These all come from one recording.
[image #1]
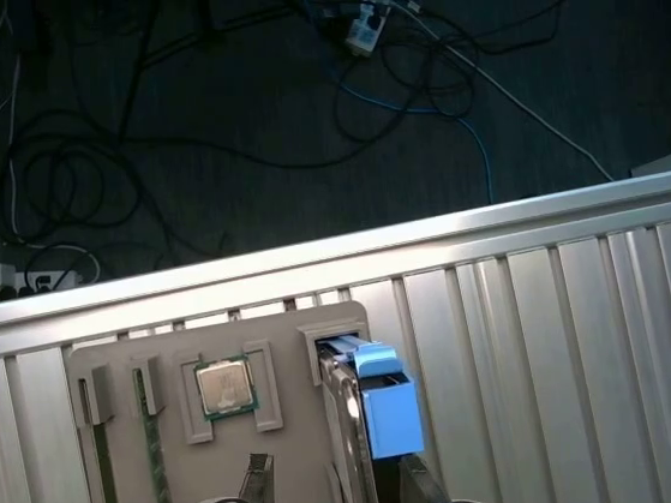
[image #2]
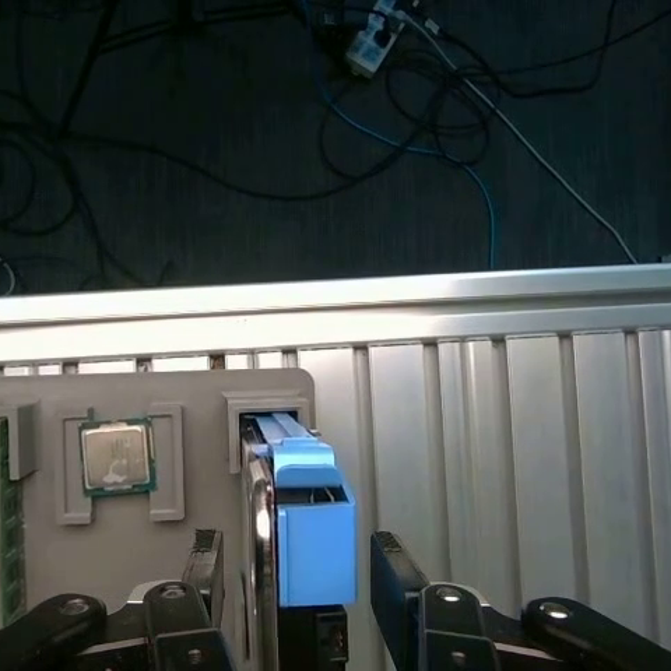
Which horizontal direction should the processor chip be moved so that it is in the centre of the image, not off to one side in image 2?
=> Right
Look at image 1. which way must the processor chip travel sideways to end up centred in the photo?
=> Right
